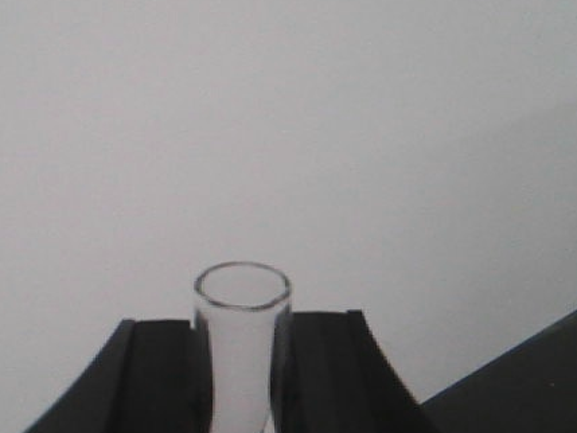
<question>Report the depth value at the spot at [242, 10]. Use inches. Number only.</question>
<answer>33.1</answer>
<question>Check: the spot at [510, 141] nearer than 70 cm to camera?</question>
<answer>no</answer>
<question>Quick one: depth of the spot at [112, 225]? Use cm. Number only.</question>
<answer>76.5</answer>
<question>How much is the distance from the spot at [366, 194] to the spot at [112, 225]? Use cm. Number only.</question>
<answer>39.4</answer>
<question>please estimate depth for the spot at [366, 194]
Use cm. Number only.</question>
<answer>99.0</answer>
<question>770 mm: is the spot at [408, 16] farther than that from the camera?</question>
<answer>yes</answer>
